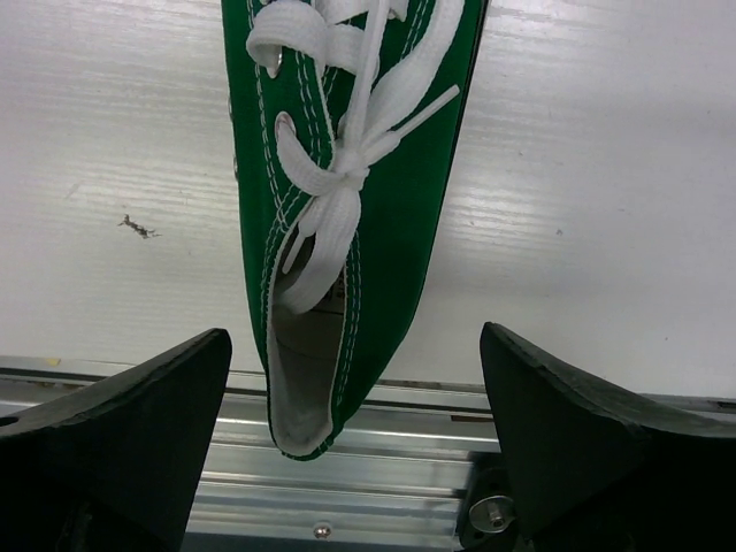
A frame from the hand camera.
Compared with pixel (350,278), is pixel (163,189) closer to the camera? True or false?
false

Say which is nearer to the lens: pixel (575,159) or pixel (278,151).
pixel (278,151)

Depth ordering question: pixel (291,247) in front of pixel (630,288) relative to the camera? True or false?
true

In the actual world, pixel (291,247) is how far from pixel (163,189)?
92 mm

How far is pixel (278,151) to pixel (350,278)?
52 mm

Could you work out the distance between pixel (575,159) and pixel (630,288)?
69 mm

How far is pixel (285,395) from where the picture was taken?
145 mm

